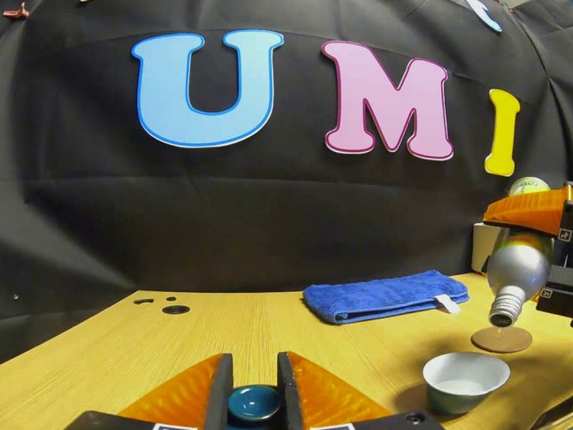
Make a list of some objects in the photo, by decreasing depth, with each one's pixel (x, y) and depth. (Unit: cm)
- pink letter: [362, 82]; 54.0 cm
- blue letter: [166, 113]; 52.1 cm
- blue towel: [348, 303]; 47.8 cm

